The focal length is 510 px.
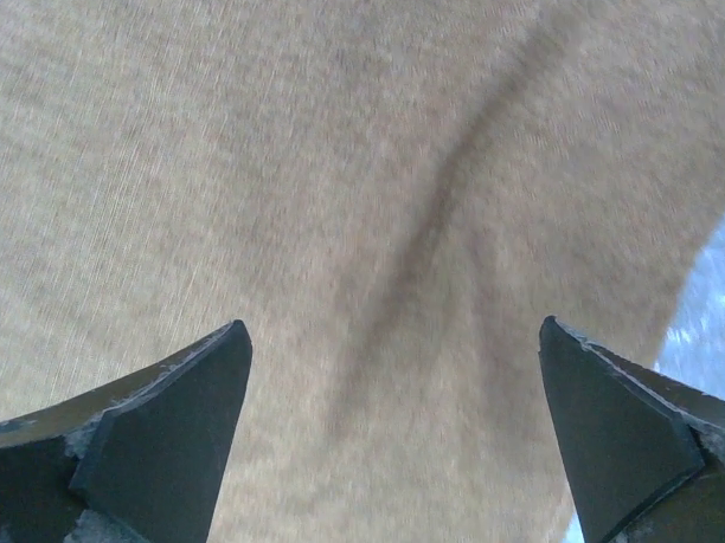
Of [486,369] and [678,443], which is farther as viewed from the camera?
[486,369]

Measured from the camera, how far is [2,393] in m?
0.236

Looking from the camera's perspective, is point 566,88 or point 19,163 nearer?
point 566,88

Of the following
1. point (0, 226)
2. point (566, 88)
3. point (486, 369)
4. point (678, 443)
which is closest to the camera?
point (678, 443)

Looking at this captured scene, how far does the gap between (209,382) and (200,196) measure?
4.27 inches

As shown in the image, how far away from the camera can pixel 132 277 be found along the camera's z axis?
21.9 cm

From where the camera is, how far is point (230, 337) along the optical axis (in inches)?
5.28

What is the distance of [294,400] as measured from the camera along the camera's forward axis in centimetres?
21.7

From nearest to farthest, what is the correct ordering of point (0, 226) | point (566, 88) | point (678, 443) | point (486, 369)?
point (678, 443) < point (566, 88) < point (486, 369) < point (0, 226)

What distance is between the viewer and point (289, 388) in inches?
8.53

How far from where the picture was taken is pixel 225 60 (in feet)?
0.655

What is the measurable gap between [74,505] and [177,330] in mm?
152

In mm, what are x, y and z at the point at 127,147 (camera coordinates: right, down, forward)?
(-93, -49, 210)

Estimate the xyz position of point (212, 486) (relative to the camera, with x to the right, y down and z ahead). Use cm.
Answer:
(-3.5, 5.1, 12.2)

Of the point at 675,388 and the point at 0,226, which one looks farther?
the point at 0,226

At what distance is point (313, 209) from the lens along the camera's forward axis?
0.204 metres

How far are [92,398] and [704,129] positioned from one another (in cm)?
20.6

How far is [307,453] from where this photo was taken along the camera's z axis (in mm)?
220

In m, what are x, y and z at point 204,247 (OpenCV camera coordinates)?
(-0.064, -0.010, 0.212)

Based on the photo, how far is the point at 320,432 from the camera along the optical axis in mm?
218

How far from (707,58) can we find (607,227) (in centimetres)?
6.9

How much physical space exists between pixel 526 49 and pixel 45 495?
188 mm

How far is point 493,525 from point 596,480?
0.126m
